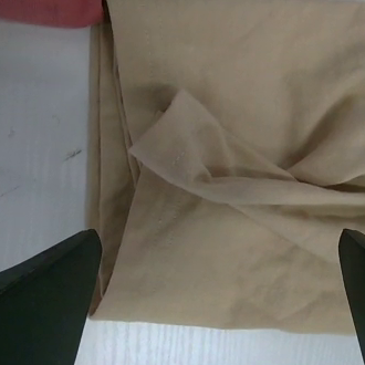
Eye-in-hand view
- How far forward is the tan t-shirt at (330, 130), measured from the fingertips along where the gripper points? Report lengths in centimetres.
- Close to 9.0 centimetres.
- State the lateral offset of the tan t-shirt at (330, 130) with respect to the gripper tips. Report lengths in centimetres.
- It's 6.0 centimetres right.
